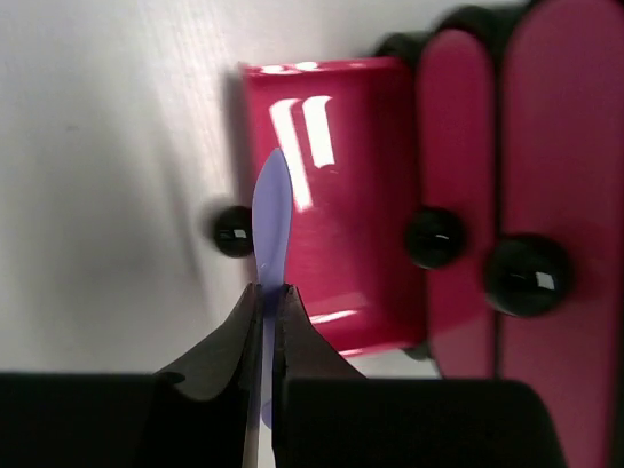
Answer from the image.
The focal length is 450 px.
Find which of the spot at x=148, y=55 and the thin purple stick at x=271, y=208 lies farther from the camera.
spot at x=148, y=55
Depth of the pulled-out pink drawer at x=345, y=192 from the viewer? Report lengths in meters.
0.282
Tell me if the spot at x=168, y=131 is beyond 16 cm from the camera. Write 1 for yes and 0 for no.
1
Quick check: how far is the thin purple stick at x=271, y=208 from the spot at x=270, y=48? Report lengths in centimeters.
16.1
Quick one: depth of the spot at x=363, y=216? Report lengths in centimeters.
28.7
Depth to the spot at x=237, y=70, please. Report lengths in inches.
10.1
